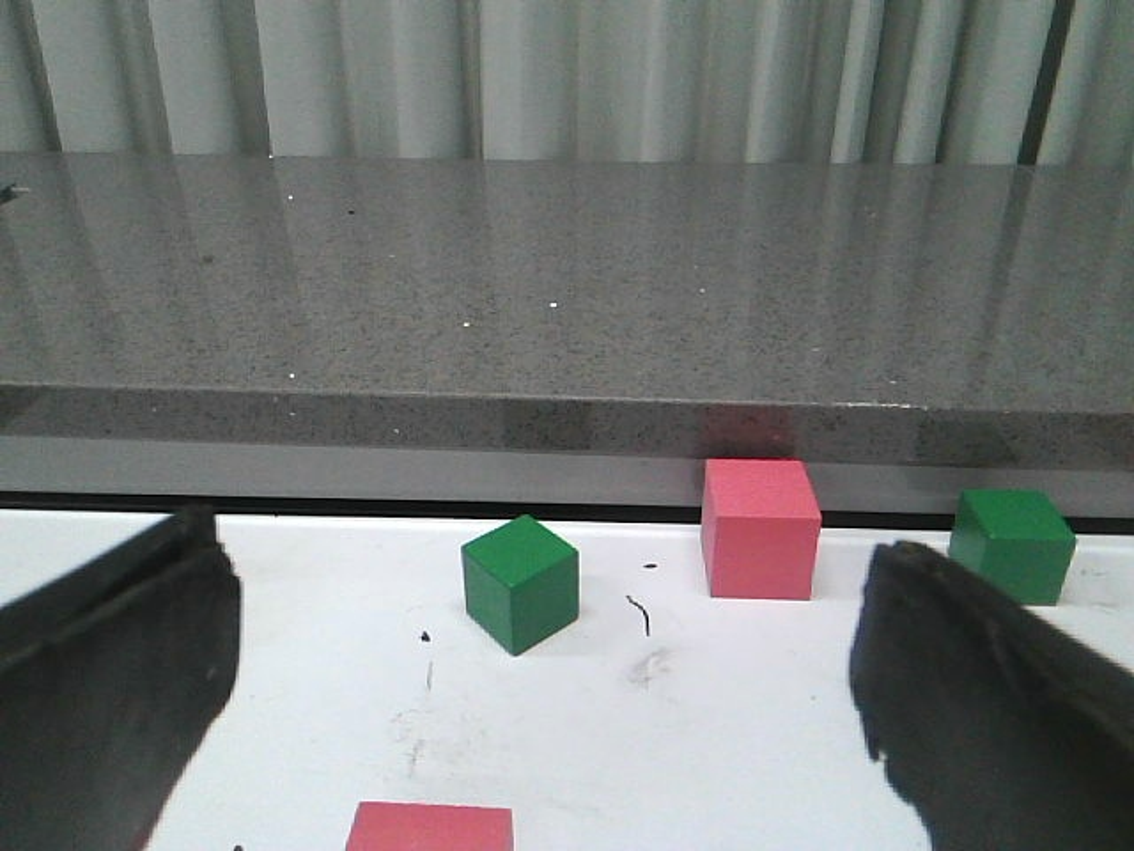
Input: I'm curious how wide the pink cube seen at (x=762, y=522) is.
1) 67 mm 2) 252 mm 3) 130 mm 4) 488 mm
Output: 1
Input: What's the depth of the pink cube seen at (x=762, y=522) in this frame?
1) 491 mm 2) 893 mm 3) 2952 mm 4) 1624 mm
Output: 1
